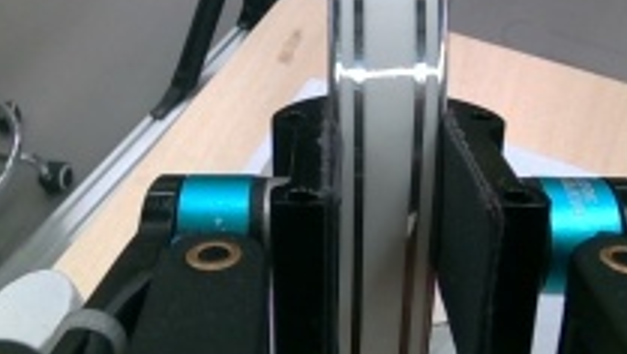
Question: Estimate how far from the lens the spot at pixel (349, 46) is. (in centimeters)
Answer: 8.3 cm.

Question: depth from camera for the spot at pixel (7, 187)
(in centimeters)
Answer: Close to 124.3 cm.

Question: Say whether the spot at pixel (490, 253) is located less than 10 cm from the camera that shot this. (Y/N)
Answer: Y

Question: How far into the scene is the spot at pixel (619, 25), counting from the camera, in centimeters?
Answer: It's roughly 145.9 cm from the lens.

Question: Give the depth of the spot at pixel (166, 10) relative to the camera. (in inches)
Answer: Close to 61.1 in.

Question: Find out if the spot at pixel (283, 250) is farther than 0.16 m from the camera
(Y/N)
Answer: N

